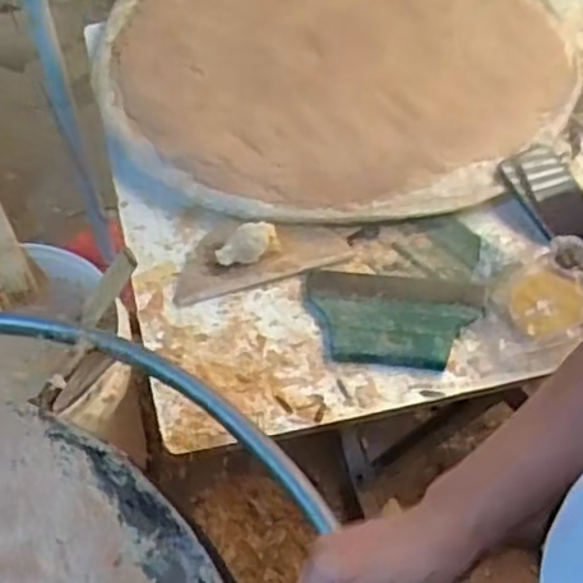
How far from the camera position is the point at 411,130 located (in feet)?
3.473

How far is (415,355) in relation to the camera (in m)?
0.871

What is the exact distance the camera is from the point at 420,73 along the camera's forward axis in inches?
44.06

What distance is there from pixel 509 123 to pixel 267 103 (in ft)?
1.038

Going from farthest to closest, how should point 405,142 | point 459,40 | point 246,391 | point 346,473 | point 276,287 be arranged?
1. point 346,473
2. point 459,40
3. point 405,142
4. point 276,287
5. point 246,391

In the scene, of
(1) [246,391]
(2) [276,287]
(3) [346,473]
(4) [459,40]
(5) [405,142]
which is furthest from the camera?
(3) [346,473]

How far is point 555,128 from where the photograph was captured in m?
1.072

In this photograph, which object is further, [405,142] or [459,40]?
[459,40]

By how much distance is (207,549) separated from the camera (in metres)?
0.554

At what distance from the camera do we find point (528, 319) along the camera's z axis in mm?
870

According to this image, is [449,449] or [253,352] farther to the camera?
[449,449]

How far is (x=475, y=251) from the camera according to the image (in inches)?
38.01

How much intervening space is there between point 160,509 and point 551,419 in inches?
10.81

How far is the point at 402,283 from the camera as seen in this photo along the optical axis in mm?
943

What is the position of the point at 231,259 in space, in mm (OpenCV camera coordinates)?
(-72, -38, 943)

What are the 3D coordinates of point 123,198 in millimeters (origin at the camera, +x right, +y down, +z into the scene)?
(-221, -123, 1034)

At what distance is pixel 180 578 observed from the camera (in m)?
0.536

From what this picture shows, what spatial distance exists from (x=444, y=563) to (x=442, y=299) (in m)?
0.484

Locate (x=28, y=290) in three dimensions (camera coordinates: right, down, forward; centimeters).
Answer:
(-32.8, -0.2, 97.0)

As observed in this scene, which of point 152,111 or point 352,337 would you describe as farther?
point 152,111

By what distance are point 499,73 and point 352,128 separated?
8.90 inches

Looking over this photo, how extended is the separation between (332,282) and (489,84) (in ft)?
1.253

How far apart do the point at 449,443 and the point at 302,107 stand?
2.458ft
